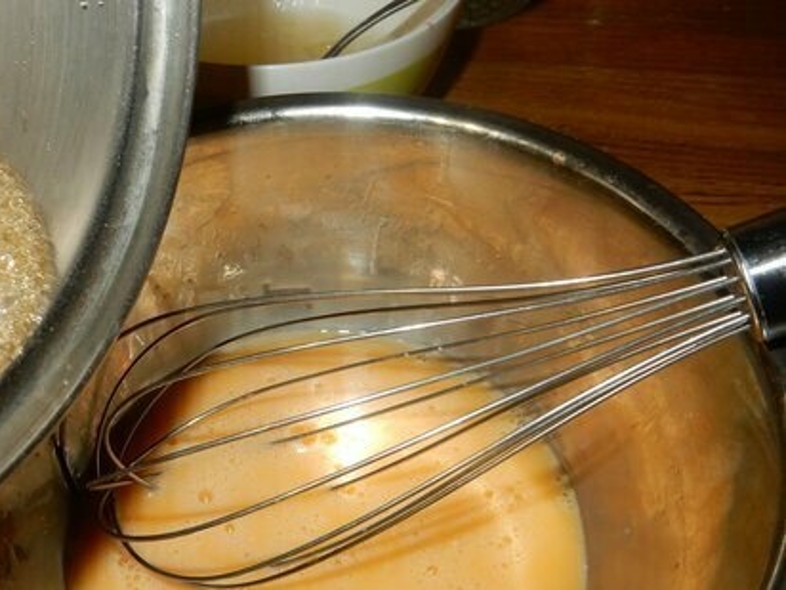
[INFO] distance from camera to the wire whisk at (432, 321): 397 millimeters
